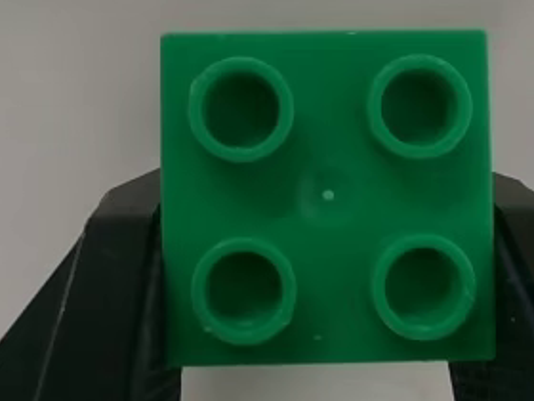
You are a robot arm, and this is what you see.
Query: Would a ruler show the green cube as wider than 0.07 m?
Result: No
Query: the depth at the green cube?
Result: Approximately 0.073 m
